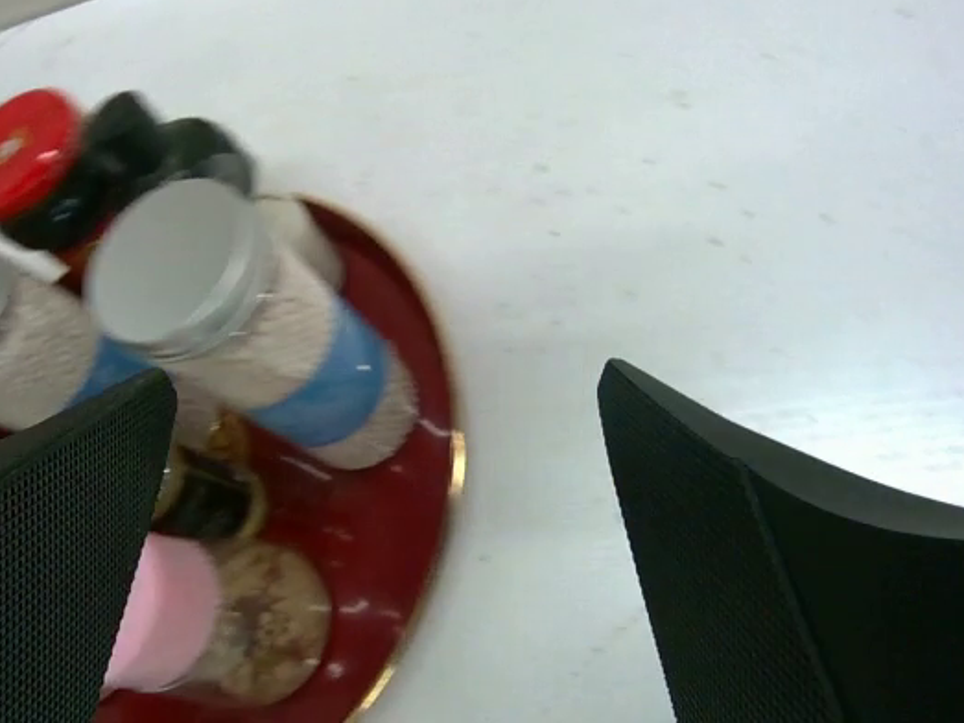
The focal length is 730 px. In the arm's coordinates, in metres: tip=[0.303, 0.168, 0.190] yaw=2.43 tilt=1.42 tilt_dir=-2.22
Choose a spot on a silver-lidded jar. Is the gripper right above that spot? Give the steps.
Silver-lidded jar: pixel (190, 281)
Where the gripper would land: (564, 543)
Offset right in the picture: about -0.070 m
Offset up in the picture: about 0.051 m
Picture right, in the arm's axes = (cos(yaw), sin(yaw)) = (cos(2.43), sin(2.43)) = (-0.757, 0.653)
Picture up, in the arm's axes = (-sin(yaw), cos(yaw)) = (-0.653, -0.757)
Move = offset right * picture right + offset up * picture up = -0.070 * (-0.757, 0.653) + 0.051 * (-0.653, -0.757) = (0.020, -0.084) m
Target = tip + move = (0.303, 0.168) + (0.020, -0.084) = (0.323, 0.084) m
Length of the move = sqrt(0.020^2 + (-0.084)^2) = 0.086 m
Lined up (within 0.02 m)? 0.086 >= 0.02, so no
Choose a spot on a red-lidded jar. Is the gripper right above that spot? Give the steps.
Red-lidded jar: pixel (26, 174)
Where the gripper would land: (564, 543)
Offset right in the picture: about -0.173 m
Offset up in the picture: about 0.131 m
Picture right, in the arm's axes = (cos(yaw), sin(yaw)) = (cos(2.43), sin(2.43)) = (-0.757, 0.653)
Picture up, in the arm's axes = (-sin(yaw), cos(yaw)) = (-0.653, -0.757)
Move = offset right * picture right + offset up * picture up = -0.173 * (-0.757, 0.653) + 0.131 * (-0.653, -0.757) = (0.045, -0.212) m
Target = tip + move = (0.303, 0.168) + (0.045, -0.212) = (0.348, -0.044) m
Length of the move = sqrt(0.045^2 + (-0.212)^2) = 0.217 m
Lined up (within 0.02 m)? 0.217 >= 0.02, so no
